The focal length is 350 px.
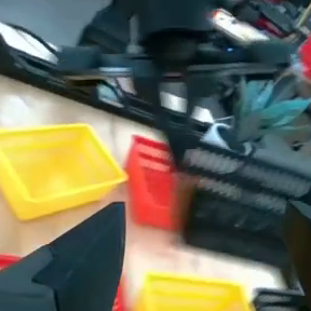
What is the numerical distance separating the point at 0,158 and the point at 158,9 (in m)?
0.267

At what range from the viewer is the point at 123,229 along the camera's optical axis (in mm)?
100

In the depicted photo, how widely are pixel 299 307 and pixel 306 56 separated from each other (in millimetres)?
2477

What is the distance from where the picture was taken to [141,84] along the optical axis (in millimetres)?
261

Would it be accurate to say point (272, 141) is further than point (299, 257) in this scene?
Yes

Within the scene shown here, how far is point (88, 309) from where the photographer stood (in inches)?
2.91

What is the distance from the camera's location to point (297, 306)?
0.522 m

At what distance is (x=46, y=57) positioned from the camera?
2.261 feet

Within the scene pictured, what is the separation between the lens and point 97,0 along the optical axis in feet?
11.954

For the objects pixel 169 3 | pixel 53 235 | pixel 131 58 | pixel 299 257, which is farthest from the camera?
pixel 53 235

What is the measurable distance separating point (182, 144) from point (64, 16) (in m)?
2.941

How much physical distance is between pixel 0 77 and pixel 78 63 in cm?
39.9

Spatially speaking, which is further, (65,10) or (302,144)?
(302,144)

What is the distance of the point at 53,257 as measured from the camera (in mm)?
70

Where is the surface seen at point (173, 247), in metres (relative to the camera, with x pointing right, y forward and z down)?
(0.027, 0.518, 0.135)

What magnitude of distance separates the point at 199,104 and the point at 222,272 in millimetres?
349

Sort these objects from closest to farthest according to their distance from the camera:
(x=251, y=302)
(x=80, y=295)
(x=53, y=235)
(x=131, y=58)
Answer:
1. (x=80, y=295)
2. (x=131, y=58)
3. (x=53, y=235)
4. (x=251, y=302)

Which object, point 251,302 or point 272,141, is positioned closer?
point 251,302

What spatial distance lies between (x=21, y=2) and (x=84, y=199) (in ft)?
8.769

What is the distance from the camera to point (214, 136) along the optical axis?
0.702 meters

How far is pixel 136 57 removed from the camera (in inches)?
10.36

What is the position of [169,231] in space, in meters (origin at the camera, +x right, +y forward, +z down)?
(0.021, 0.539, 0.116)

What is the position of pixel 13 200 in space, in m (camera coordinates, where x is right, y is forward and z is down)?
(-0.162, 0.413, 0.051)
